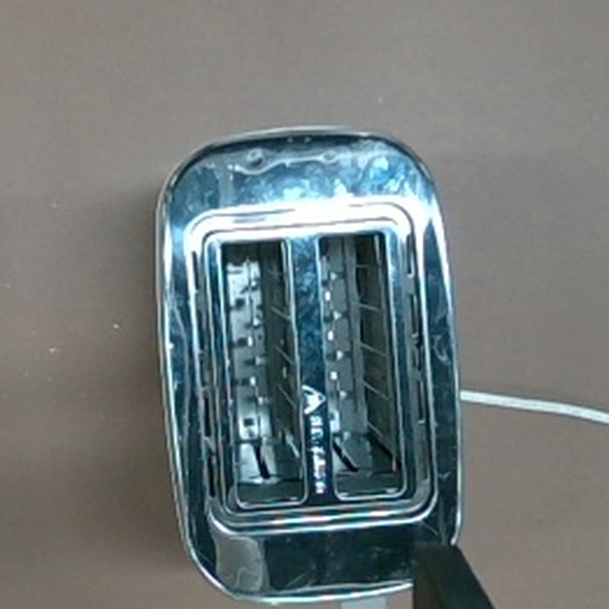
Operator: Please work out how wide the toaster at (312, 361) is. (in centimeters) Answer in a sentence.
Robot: The toaster at (312, 361) measures 15.5 cm across.
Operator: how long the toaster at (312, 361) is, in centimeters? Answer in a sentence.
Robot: In the real world, the longest dimension of the toaster at (312, 361) is about 24.3 cm.
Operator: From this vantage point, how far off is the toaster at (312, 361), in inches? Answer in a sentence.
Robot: The toaster at (312, 361) appears at a camera distance of 18.4 in.
